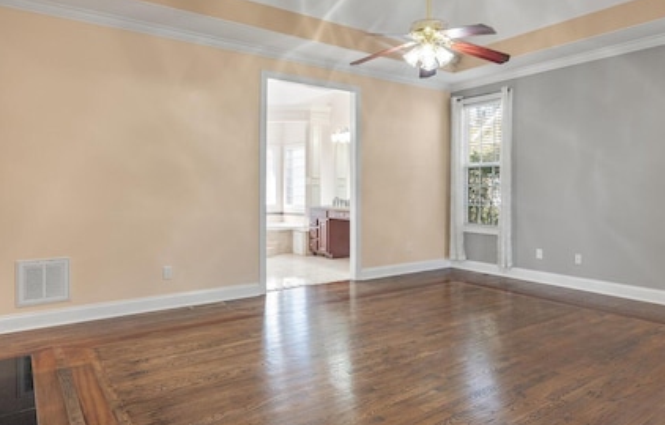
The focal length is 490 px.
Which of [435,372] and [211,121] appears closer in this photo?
[435,372]

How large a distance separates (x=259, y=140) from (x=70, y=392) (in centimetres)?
321

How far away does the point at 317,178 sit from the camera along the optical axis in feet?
33.9

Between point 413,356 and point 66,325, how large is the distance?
3012mm

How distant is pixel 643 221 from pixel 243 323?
169 inches

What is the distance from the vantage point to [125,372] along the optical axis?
325cm

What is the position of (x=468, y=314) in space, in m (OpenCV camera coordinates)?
(1.31, 0.98, 4.67)

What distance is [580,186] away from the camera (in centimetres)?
573

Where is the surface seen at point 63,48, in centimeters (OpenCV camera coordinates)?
(-234, -144, 439)

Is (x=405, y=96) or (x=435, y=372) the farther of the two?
(x=405, y=96)

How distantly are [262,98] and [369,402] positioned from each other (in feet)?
12.2

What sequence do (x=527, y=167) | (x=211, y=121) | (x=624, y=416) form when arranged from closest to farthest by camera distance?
(x=624, y=416) < (x=211, y=121) < (x=527, y=167)

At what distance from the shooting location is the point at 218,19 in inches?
183

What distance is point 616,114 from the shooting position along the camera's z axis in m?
5.35

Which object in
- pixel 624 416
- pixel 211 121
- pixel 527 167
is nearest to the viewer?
pixel 624 416

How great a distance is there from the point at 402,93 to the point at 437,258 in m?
2.47

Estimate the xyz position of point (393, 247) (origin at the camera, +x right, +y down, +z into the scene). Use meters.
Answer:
(0.85, 0.49, 6.79)

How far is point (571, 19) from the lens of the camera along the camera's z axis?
17.1ft

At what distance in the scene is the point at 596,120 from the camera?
555 cm

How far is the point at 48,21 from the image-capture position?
431cm

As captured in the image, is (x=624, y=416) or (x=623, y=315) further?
(x=623, y=315)

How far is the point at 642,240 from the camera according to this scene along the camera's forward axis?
5.16m

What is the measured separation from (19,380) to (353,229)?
403 cm
